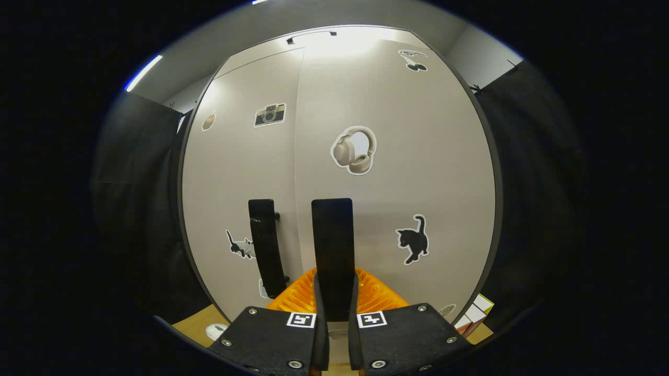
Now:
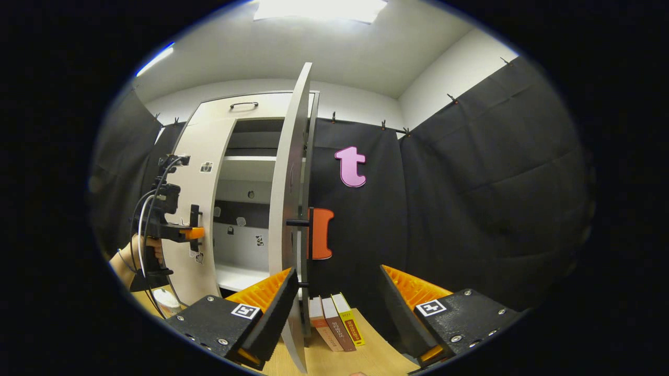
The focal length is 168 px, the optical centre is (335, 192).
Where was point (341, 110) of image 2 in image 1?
hidden
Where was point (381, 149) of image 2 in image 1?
hidden
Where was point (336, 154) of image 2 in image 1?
hidden
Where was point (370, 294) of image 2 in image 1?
hidden
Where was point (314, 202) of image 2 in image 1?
hidden
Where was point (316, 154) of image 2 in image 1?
hidden
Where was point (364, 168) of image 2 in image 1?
hidden
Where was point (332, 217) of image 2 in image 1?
hidden
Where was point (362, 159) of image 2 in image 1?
hidden
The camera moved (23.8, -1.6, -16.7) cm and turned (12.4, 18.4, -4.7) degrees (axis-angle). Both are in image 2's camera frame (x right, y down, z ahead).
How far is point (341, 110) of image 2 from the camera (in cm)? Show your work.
In image 1: hidden, so can't triangulate
Estimated depth ≈ 176.7 cm
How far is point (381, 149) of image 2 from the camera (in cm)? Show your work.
In image 1: hidden, so can't triangulate
Estimated depth ≈ 119.4 cm
